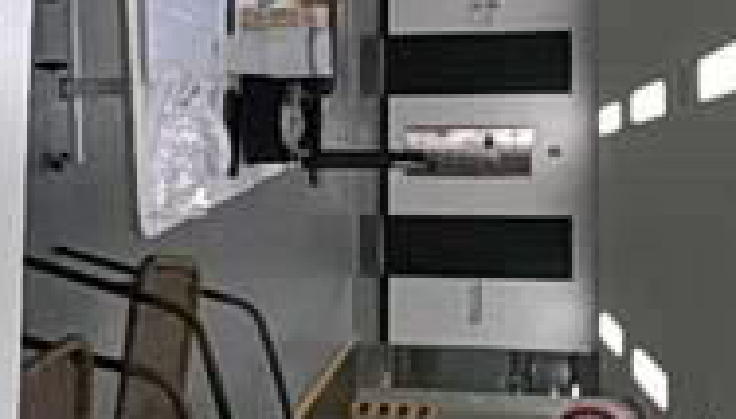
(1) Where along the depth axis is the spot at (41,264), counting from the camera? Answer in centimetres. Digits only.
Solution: 181
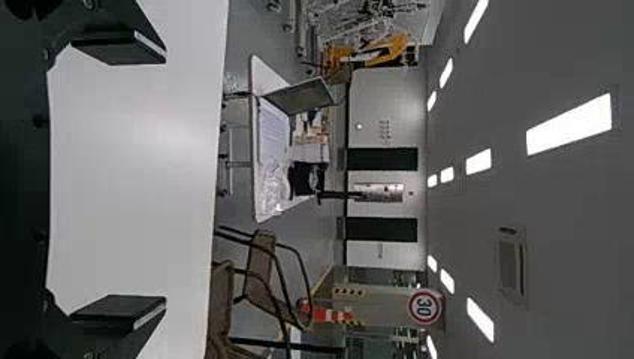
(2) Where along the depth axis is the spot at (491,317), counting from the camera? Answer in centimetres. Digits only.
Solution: 441
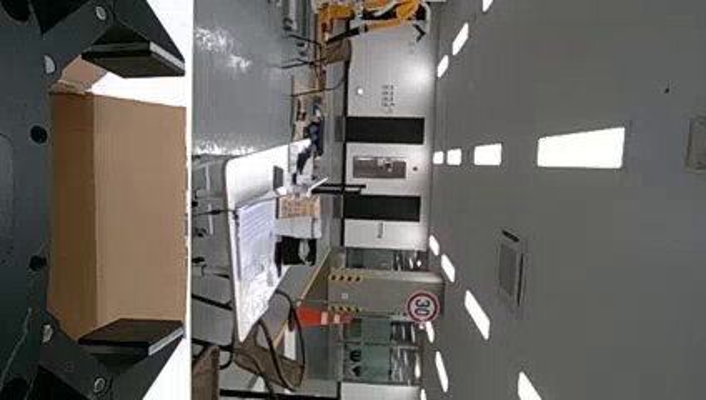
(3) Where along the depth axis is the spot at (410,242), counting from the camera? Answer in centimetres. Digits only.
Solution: 996
